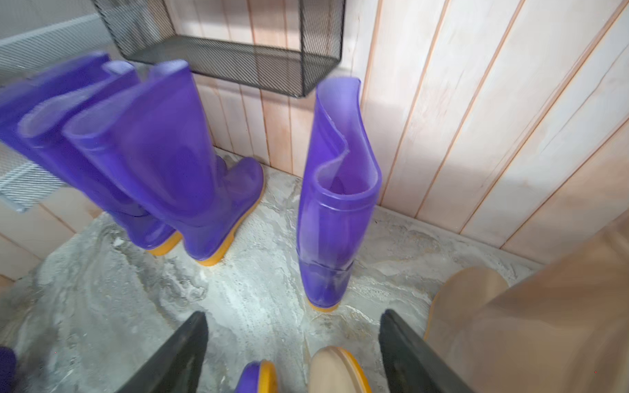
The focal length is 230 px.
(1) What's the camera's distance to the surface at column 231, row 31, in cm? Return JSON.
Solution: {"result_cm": 40.7}
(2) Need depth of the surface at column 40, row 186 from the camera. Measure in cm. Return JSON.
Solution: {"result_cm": 31.6}
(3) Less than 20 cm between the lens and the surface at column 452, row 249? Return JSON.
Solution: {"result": false}
